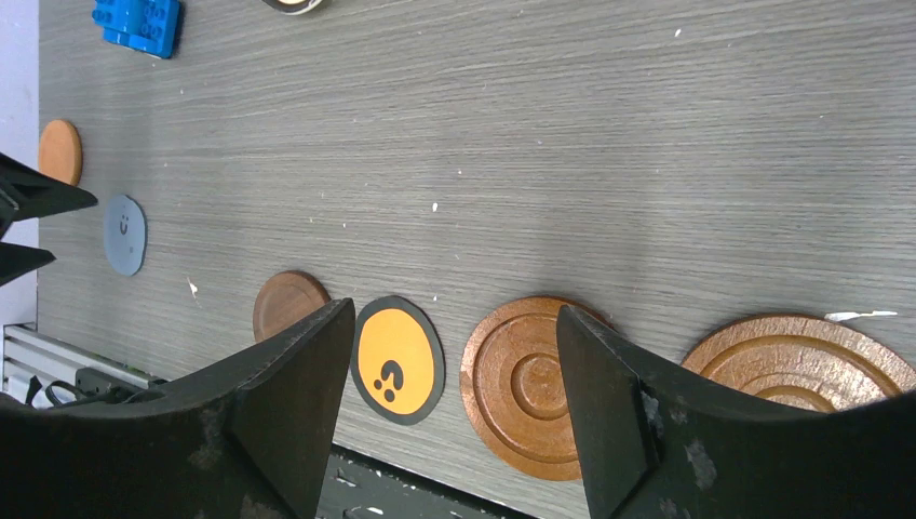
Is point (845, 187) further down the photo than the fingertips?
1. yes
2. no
2.
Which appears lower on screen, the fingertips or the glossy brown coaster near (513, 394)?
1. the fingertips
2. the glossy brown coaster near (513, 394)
2.
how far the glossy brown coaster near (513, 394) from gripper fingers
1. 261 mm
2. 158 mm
2.
